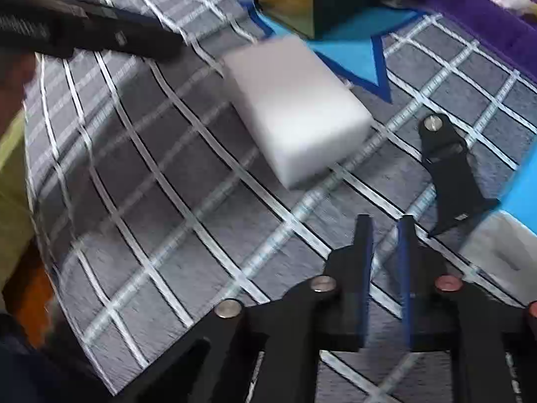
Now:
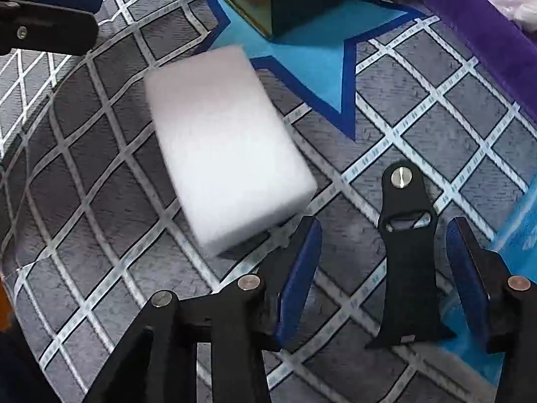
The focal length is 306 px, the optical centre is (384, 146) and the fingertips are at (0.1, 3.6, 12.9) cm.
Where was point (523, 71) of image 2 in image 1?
[516, 41]
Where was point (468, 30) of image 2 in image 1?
[466, 18]
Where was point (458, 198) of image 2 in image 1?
[481, 138]
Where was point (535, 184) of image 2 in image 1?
out of view
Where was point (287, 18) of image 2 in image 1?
[324, 21]
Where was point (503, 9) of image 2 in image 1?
[493, 0]
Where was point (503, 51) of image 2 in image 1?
[497, 29]
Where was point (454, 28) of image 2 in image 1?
[455, 19]
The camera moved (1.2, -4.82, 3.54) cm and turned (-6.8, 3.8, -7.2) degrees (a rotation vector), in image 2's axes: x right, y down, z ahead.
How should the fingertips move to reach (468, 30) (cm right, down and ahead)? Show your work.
Same point in image 1: (466, 18)
Lens distortion: too large to triangulate
Depth ≈ 19.8 cm
Right of the camera ≈ 5.9 cm
Down from the camera ≈ -8.1 cm
Offset = (right, down, depth) − fingertips = (5.9, -8.1, 19.8) − (0.1, 3.6, 12.9) = (5.8, -11.7, 6.9) cm
Is that point where the fingertips would close? no
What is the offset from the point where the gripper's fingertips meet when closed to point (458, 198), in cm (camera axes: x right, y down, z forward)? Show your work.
Same point in image 1: (481, 138)
Lens distortion: small
With the camera's turn undone = (481, 138) rotated by (6.8, -3.8, 7.2) degrees = (462, 113)
Parallax in y = 113 − 198 = -85 px
Pixels from centre = 113 − 146 = -33 px
Depth = (focal length × move down − pixels from centre × move ahead) / parallax = (306 × (-4.82) − (-33) × 3.54) / (-85) = (-1474.92 − (-116.82)) / (-85) = -1358.1 / (-85) = 16.0 cm
Right of the camera = (x − centre x) × depth / focal length = (458 − 384) × 16.0 / 306 = 3.9 cm
Down from the camera = (y − centre y) × depth / focal length = (198 − 146) × 16.0 / 306 = 2.7 cm
Offset = (right, down, depth) − fingertips = (3.9, 2.7, 16.0) − (0.1, 3.6, 12.9) = (3.8, -0.9, 3.1) cm
Is that point where the fingertips would close? no
